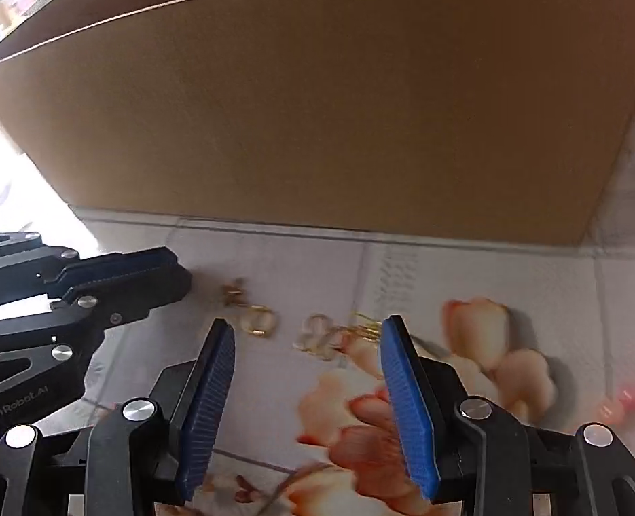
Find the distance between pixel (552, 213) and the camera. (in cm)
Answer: Around 14 centimetres
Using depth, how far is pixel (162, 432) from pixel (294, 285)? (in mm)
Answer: Around 106 millimetres
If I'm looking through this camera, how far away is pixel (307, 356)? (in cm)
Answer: Around 16 centimetres
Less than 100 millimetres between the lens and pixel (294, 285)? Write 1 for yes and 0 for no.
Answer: 0
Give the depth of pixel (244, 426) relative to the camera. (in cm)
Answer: Around 14 centimetres
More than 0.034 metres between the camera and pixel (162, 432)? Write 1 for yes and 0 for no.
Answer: 1
